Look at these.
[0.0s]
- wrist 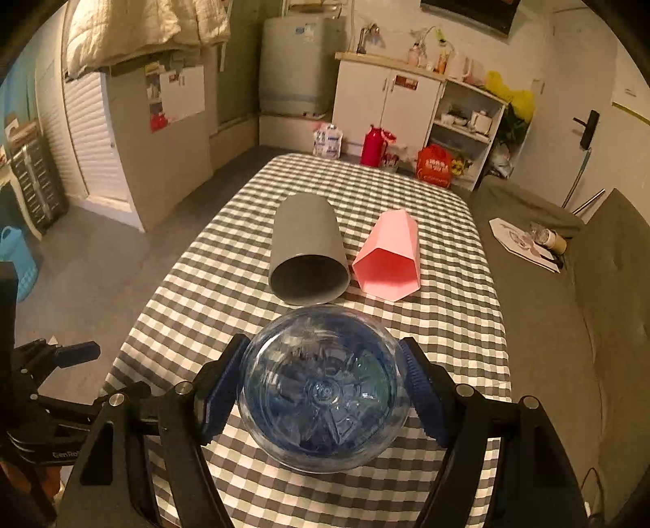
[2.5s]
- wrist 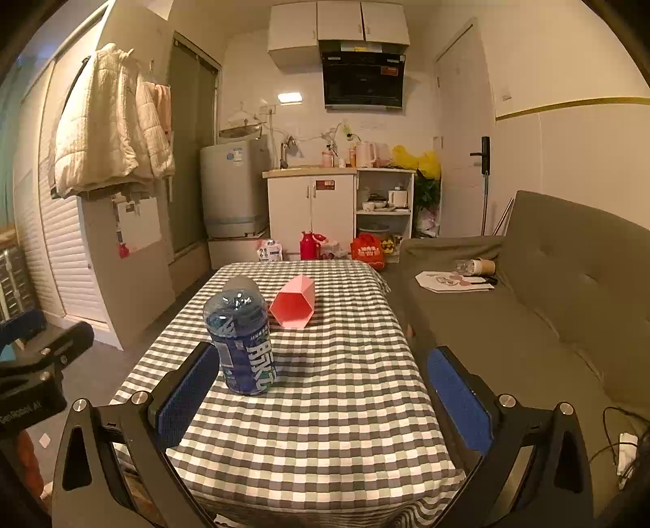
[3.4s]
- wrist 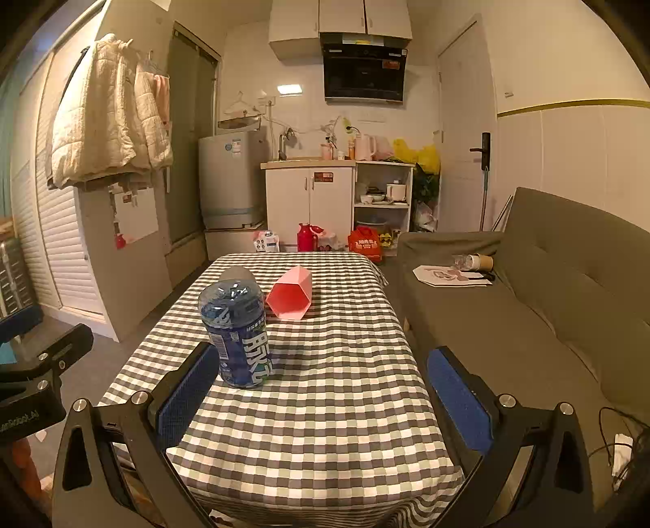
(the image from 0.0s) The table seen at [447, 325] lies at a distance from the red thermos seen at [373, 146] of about 53.5 in.
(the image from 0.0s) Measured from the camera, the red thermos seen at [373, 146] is 52.1 in away.
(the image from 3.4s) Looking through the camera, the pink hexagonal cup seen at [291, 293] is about 15.1 in away.
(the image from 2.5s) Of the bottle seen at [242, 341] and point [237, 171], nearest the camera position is the bottle seen at [242, 341].
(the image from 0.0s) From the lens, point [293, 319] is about 3.8 in away.
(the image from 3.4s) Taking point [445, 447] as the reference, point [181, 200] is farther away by 57.6 in.
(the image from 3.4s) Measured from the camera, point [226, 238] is 77.0 in away.
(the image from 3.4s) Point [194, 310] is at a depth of 15.6 in.
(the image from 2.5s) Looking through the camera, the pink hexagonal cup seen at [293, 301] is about 15.3 in away.
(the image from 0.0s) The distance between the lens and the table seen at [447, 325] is 9.3 in.
